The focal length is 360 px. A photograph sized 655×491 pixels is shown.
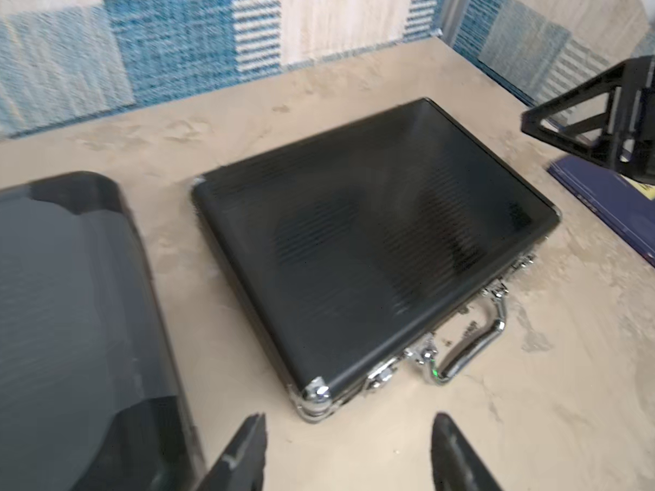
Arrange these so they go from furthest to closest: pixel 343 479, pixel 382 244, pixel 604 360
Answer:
1. pixel 604 360
2. pixel 382 244
3. pixel 343 479

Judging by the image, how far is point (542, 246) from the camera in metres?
0.402

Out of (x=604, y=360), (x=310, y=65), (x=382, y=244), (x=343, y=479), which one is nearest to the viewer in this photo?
(x=343, y=479)

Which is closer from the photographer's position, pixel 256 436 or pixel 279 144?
pixel 256 436

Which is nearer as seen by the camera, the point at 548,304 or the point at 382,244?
the point at 382,244

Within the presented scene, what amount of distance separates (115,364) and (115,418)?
2.5 cm

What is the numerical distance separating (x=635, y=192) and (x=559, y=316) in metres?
0.248

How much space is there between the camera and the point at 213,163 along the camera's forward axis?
0.402 meters

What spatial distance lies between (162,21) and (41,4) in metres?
0.107

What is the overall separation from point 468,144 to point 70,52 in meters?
0.432

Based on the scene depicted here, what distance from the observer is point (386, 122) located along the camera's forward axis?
0.388m

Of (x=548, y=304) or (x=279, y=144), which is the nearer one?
(x=548, y=304)

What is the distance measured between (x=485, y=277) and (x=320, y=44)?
1.387 feet

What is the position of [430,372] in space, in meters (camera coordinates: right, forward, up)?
(0.088, 0.309, -0.100)

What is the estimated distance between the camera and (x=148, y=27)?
41.0 centimetres

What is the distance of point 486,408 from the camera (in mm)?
301

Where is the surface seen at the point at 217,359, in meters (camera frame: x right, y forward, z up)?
(-0.086, 0.300, -0.083)

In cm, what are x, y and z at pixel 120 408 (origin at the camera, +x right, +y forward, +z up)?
(-9.8, 18.5, -7.3)

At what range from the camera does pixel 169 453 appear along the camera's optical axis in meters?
0.180

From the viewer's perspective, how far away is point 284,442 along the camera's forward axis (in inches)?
10.76

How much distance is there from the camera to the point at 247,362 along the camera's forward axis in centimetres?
30.1

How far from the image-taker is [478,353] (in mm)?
325
